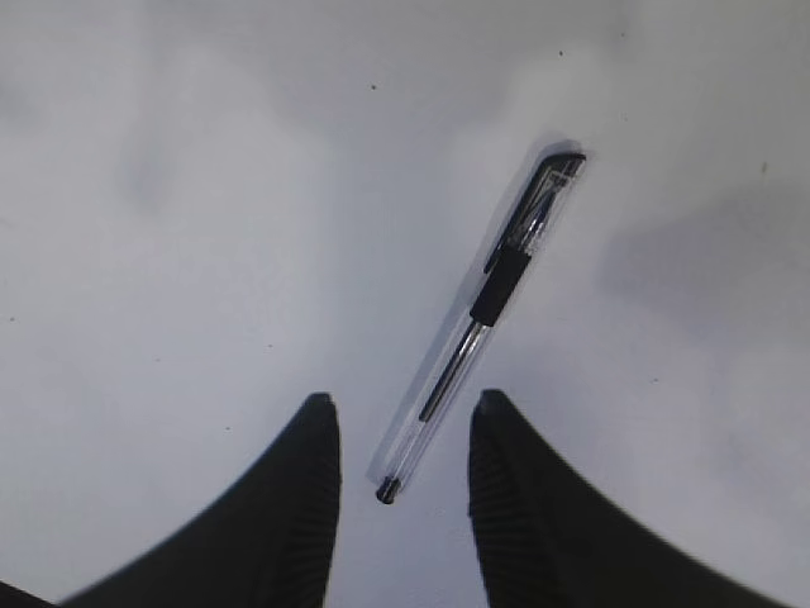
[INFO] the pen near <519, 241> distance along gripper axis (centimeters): 10
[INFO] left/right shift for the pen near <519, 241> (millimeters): right 43
